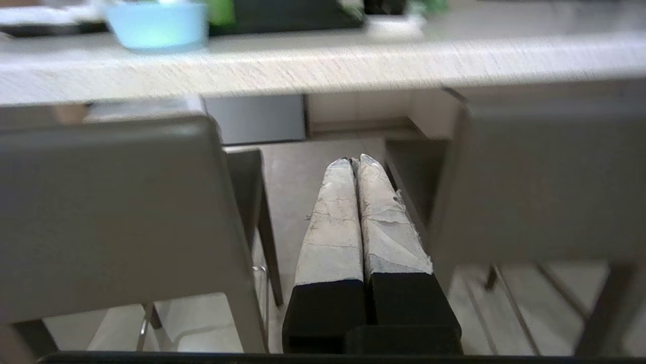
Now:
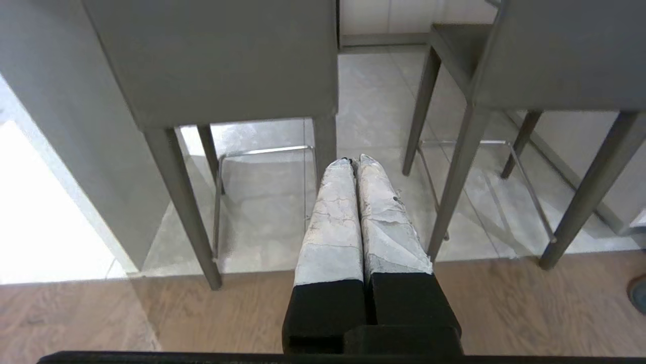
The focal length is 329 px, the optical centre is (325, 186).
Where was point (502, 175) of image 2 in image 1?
[487, 285]
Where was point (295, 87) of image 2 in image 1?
[188, 264]
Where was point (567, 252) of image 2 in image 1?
out of view
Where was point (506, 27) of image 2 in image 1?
[456, 181]
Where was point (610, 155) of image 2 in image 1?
[611, 307]
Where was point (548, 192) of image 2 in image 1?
[541, 307]
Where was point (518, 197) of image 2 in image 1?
[507, 316]
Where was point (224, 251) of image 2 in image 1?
out of view
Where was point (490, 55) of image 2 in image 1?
[442, 210]
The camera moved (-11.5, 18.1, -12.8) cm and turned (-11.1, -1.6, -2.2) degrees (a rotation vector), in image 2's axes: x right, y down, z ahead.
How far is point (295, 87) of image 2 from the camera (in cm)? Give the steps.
Match in image 1: (188, 264)
Lens distortion: small
Without the rotation = (188, 264) rotated by (11.1, 1.6, 2.2) degrees = (200, 193)
Disparity in y = 193 - 87 = 106 px
Pixels from centre = 193 - 186 = 7 px
Depth = (focal length * move down - pixels from centre * move ahead) / disparity = (329 * 18.1 - 7 * (-12.8)) / 106 = (5954.9 - (-89.6)) / 106 = 6044.5 / 106 = 57.0 cm
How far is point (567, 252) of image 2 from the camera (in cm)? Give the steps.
Match in image 1: out of view, so can't triangulate
Depth by eye: about 99.2 cm
